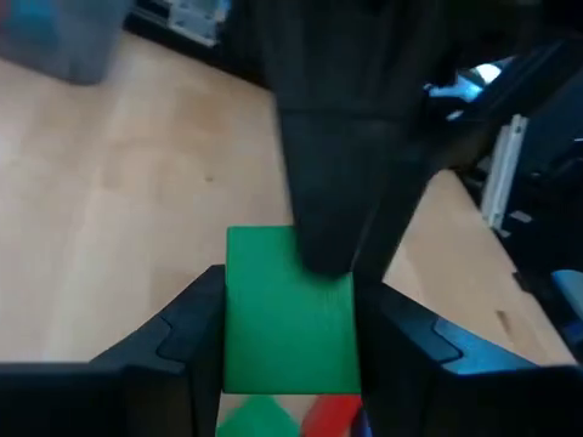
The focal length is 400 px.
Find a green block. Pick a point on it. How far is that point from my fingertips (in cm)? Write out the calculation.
Where the fingertips would meet: at (283, 291), depth: about 11.0 cm
Green block: at (289, 318), depth: about 8.5 cm
Ahead = object depth - fingertip depth = 8.5 - 11.0 = -2.5 cm
Right of the fingertips: about -0.1 cm
Down from the fingertips: about 0.2 cm
Distance = sqrt(ahead^2 + right^2 + down^2) = sqrt((-2.5)^2 + (-0.1)^2 + 0.2^2) = 2.5 cm
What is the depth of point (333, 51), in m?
0.09
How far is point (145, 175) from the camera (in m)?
0.28
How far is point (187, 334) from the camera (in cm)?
6.8
